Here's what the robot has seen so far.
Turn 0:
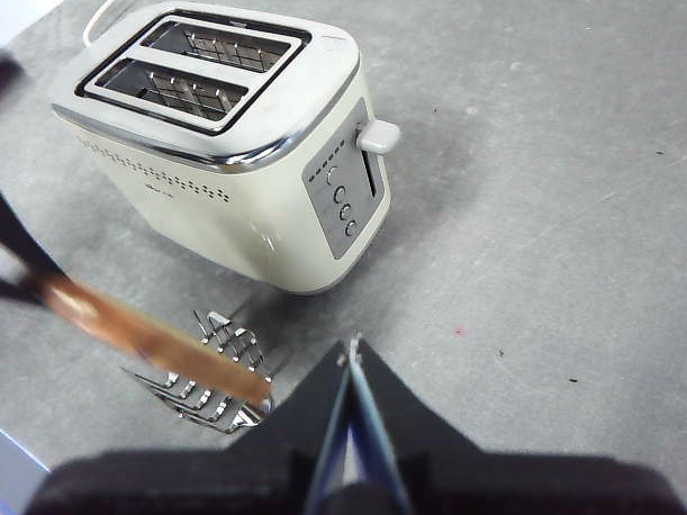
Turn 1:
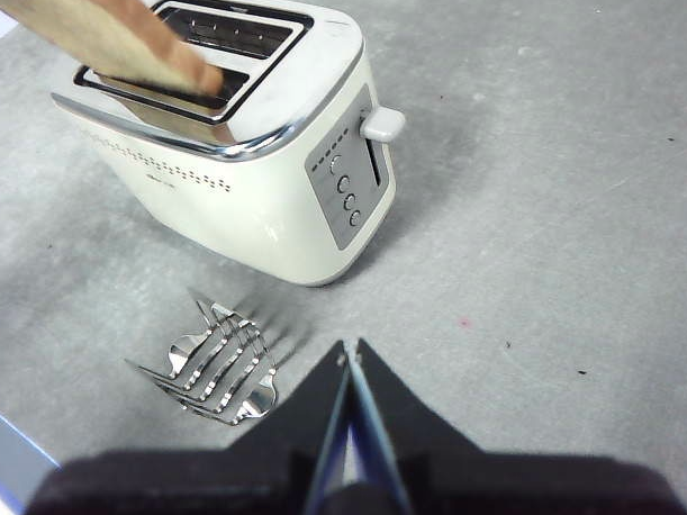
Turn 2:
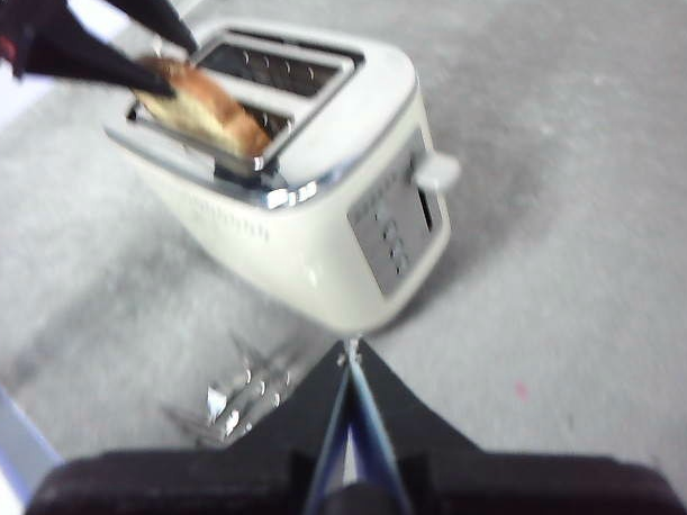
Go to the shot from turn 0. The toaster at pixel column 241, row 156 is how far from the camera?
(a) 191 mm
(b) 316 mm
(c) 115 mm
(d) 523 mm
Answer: (b)
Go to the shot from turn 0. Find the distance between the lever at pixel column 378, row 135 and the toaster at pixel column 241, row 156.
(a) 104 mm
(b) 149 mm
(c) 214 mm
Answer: (a)
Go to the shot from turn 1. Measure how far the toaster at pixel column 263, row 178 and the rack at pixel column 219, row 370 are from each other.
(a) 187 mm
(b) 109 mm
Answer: (a)
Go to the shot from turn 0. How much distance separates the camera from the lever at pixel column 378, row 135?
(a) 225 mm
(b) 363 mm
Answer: (b)
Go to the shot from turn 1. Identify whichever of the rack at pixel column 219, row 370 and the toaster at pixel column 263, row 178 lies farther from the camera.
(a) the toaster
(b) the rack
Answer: (b)
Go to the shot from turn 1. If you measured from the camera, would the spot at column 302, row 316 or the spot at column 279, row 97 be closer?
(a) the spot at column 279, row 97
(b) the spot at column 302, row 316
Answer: (a)
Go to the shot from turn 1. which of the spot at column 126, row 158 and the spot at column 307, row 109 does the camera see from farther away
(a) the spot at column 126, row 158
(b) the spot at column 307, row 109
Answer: (a)
